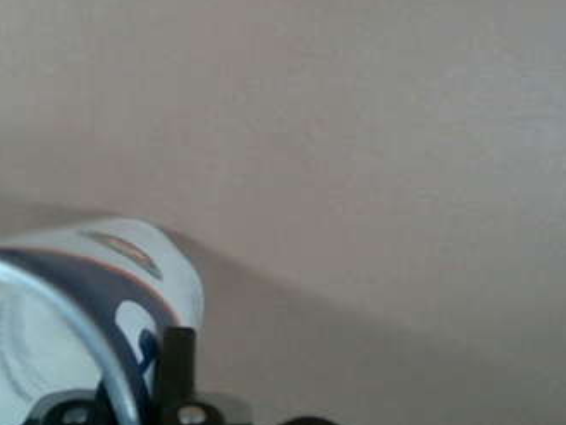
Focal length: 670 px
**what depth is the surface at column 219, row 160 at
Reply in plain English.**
31.3 centimeters or so.

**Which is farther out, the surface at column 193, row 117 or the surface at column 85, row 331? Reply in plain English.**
the surface at column 193, row 117

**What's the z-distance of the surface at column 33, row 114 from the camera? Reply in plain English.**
Approximately 30.6 centimeters.

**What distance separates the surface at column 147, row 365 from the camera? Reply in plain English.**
The camera is 14.3 centimeters from the surface at column 147, row 365.

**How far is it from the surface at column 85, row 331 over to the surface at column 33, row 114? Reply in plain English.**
It comes to 20.3 centimeters.

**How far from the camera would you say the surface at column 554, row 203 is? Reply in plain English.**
32.3 centimeters from the camera.

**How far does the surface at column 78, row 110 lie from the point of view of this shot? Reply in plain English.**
That's 30.7 centimeters.

